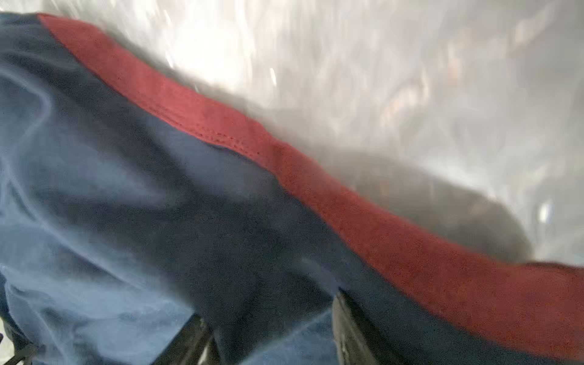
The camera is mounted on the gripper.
Estimate how far from the lens the point at 350,305 is. Round it. -> Approximately 3 inches
How far from the camera would you say the point at 381,326 is? Round it. -> Approximately 3 inches
Depth estimate for the point at 499,248, please. Round it. -> Approximately 3 inches
Compute the depth of the point at 327,28 in camera coordinates. Round it. -> Approximately 3 inches
What's the distance from my viewpoint to the point at 328,42? Round it. -> Approximately 3 inches
Estimate how far from the lens the point at 370,27 is. Round it. -> Approximately 3 inches
How far are the point at 381,326 and the point at 472,83 from each other? Round it. -> Approximately 3 inches
